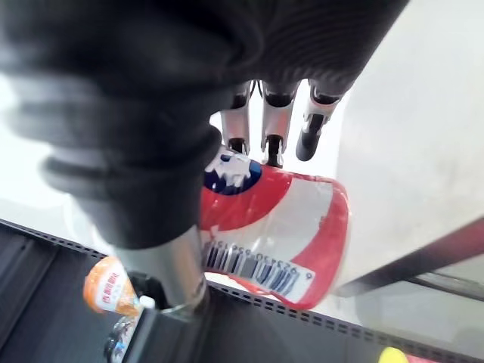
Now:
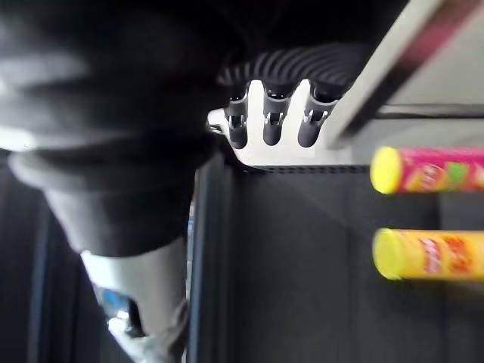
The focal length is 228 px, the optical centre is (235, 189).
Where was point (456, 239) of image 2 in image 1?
out of view
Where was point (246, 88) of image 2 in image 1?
on the gripper
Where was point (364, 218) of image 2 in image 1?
out of view
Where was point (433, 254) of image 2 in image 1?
out of view
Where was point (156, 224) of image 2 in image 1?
on the gripper
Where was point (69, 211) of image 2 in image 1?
on the gripper
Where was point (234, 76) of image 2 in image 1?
on the gripper
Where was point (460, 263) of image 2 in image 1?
out of view
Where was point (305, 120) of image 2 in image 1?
on the gripper
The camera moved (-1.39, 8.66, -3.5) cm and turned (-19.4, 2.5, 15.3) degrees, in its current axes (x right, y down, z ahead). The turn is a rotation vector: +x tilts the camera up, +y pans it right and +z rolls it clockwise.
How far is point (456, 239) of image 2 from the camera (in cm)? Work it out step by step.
Match in image 1: out of view, so can't triangulate
Estimated depth ≈ 31.3 cm
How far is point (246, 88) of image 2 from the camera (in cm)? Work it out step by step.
Match in image 1: it moves with the camera, so can't triangulate
Estimated depth ≈ 11.4 cm
